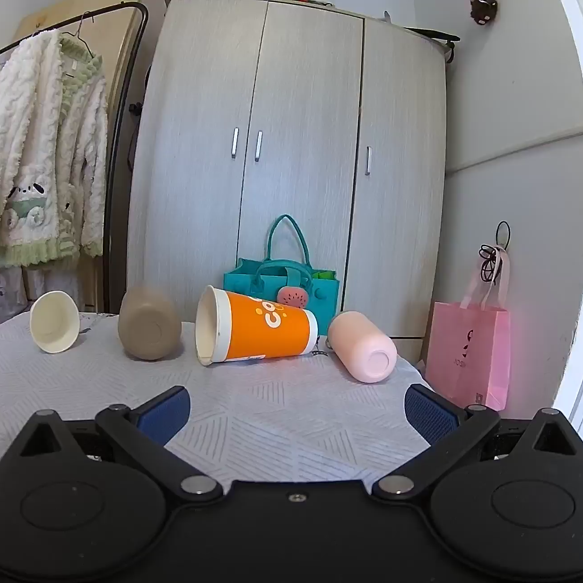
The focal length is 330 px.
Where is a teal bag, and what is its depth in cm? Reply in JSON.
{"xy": [260, 280], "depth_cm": 81.6}
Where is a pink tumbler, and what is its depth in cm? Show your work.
Pixel: (367, 353)
Edge pixels: (344, 364), (378, 329)
Apparent span = √((378 - 344)² + (364 - 329)²) = 49 px
Physical span ≈ 5.4 cm
Distance from the camera = focal length · physical span / apparent span = 330 · 5.4 / 49 = 36.4 cm
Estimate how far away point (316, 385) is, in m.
0.34
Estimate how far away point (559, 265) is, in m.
0.56
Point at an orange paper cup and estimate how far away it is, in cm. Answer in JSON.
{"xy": [236, 326], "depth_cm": 34.3}
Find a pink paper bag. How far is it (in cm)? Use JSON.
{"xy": [470, 341], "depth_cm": 80.7}
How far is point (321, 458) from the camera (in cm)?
22.4
